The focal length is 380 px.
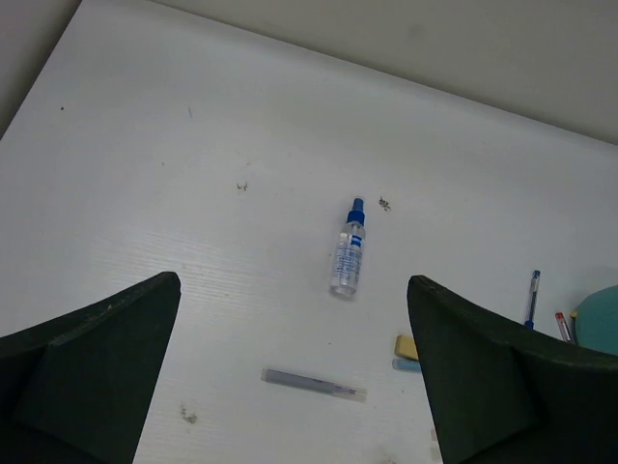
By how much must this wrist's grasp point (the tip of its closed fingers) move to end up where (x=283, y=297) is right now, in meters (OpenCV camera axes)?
(-0.020, 0.053, 0.296)

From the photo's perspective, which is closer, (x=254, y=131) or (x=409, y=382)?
(x=409, y=382)

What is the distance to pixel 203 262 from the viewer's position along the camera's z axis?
1.440ft

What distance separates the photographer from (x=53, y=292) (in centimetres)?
38.8

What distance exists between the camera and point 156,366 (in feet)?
0.424

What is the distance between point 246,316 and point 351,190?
0.227 meters

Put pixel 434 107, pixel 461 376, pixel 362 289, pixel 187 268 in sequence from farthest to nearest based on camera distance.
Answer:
1. pixel 434 107
2. pixel 362 289
3. pixel 187 268
4. pixel 461 376

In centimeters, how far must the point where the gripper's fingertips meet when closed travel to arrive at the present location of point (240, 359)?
28.8

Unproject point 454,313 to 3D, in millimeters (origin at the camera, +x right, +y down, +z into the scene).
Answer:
(41, 21, 102)

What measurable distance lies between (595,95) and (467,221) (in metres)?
0.340

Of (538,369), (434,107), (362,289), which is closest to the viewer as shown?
(538,369)

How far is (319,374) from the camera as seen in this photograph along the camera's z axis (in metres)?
0.420

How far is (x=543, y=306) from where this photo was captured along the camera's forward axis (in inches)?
20.80

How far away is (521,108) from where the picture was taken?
2.219ft

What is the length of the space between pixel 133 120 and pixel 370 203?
0.335 meters

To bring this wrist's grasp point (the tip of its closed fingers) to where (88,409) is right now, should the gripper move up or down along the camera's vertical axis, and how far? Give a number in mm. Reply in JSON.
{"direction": "down", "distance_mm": 24}

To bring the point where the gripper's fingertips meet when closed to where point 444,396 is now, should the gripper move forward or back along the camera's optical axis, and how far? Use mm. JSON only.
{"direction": "back", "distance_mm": 40}

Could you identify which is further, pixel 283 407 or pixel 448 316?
pixel 283 407

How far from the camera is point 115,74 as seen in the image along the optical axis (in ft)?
1.677

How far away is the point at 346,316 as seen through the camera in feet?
1.491

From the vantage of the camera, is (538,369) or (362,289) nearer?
(538,369)

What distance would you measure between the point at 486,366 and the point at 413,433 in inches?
15.41

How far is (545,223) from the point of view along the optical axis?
59.3 centimetres

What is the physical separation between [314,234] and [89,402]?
1.333 feet

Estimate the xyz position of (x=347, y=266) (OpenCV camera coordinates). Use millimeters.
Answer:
(50, 34, 451)

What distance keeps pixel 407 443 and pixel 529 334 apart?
389 mm

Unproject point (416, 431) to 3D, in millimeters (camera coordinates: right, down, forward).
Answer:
(125, 217, 420)
